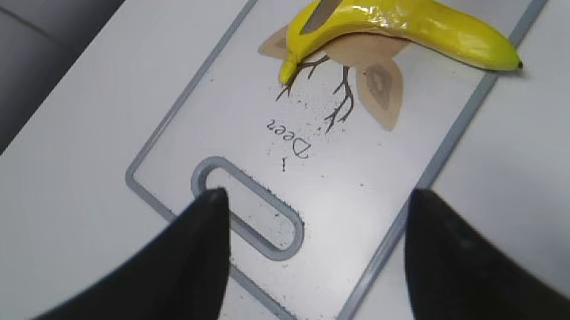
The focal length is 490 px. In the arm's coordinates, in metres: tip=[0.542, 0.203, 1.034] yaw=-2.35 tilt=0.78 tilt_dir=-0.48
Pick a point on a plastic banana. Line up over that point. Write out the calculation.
Plastic banana: pixel (390, 12)
Going straight down, the gripper lands at: (410, 271)
Offset right in the image ≈ 0.000 m
Offset up in the image ≈ 0.185 m
Image right, in the arm's axes = (cos(yaw), sin(yaw)) = (cos(-2.35), sin(-2.35)) = (-0.703, -0.711)
Image up, in the arm's axes = (-sin(yaw), cos(yaw)) = (0.711, -0.703)
Move = offset right · image right + offset up · image up = 0.000 · (-0.703, -0.711) + 0.185 · (0.711, -0.703) = (0.132, -0.130) m
Goal = tip + move = (0.542, 0.203) + (0.132, -0.130) = (0.674, 0.073) m
Distance to move = √(0.132² + (-0.130)²) = 0.185 m
Lined up before the move (within 0.02 m)? 0.185 ≥ 0.02, so no
